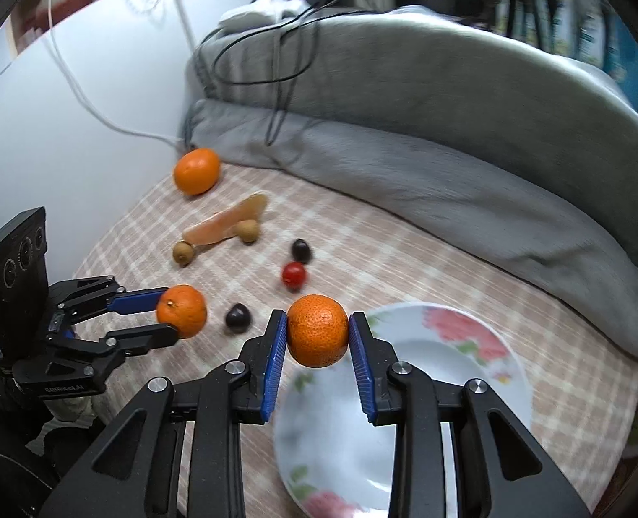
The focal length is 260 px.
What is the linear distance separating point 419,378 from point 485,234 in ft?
0.639

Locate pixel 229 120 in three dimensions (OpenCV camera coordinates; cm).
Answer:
(-14.7, -22.7, 36.3)

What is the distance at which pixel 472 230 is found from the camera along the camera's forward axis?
8.50 inches

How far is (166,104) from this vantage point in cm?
35.2

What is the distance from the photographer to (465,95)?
6.66 inches

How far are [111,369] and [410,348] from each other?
8.02 inches

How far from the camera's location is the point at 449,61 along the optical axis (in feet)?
0.503

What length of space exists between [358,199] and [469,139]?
0.143 metres

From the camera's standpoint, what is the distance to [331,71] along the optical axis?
0.772 feet

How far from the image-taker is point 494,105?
157 millimetres

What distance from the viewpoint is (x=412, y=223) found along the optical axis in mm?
261

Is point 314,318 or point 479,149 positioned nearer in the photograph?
point 314,318

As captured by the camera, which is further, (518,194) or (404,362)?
(518,194)

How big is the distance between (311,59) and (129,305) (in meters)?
0.311

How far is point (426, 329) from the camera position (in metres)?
0.172

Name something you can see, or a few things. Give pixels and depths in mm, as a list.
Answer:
- white floral plate (460,366): 159 mm

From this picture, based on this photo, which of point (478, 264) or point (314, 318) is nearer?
point (314, 318)

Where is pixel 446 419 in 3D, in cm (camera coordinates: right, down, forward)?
(4.2, 5.3, 6.5)
